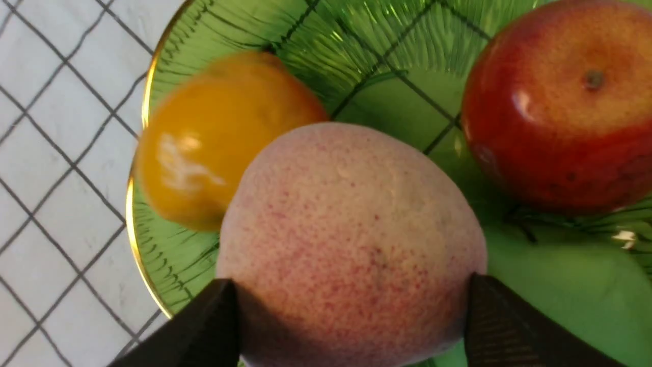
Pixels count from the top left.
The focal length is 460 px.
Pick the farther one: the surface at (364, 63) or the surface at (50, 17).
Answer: Of the surface at (364, 63) and the surface at (50, 17), the camera is farther from the surface at (50, 17).
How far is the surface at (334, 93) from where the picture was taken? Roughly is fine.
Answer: The surface at (334, 93) lies at roughly 23 cm from the camera.
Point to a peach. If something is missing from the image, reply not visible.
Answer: (352, 240)
